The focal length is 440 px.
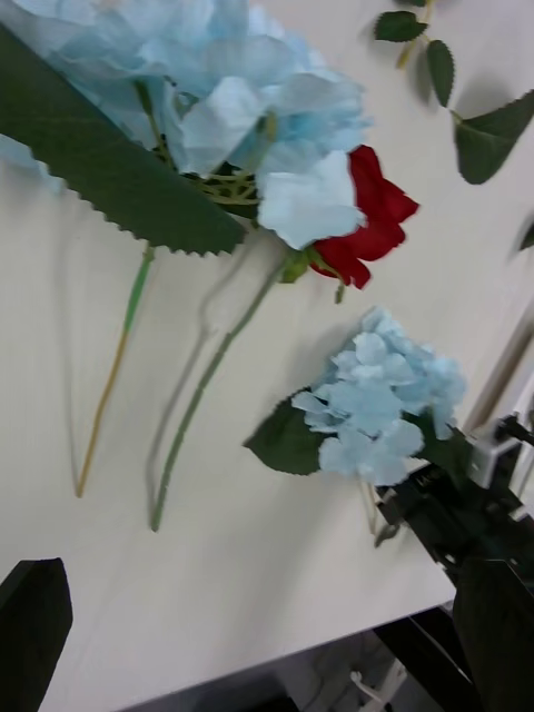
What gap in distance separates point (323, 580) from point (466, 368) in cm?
31.3

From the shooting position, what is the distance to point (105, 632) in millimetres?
356

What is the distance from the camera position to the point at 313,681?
244.3 centimetres

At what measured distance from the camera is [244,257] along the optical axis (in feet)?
0.969

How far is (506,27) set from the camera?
0.351 meters

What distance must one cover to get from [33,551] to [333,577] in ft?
1.242

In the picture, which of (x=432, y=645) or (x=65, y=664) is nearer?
(x=65, y=664)

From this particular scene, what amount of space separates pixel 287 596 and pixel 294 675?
2.288m

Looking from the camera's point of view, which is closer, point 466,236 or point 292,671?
point 466,236

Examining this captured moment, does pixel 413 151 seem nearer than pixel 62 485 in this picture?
No

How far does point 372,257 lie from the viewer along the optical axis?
0.905 ft

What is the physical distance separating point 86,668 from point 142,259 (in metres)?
0.342

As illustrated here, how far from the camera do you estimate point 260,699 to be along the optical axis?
7.123ft

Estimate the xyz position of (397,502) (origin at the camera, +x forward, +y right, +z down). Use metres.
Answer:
(0.378, 0.116, 0.127)

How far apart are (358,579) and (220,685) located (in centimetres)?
179.8

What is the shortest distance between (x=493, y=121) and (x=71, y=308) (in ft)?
1.157

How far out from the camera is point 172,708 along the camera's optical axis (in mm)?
1770

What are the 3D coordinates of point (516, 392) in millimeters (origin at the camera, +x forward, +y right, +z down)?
(560, 326, 46)

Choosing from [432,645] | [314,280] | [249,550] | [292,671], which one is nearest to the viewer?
[314,280]

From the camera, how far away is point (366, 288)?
14.81 inches

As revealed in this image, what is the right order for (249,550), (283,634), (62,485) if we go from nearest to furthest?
(62,485) < (249,550) < (283,634)

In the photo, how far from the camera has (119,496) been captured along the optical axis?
1.022 feet

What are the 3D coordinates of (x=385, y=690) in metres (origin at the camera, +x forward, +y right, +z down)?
(2.862, 0.802, 2.221)
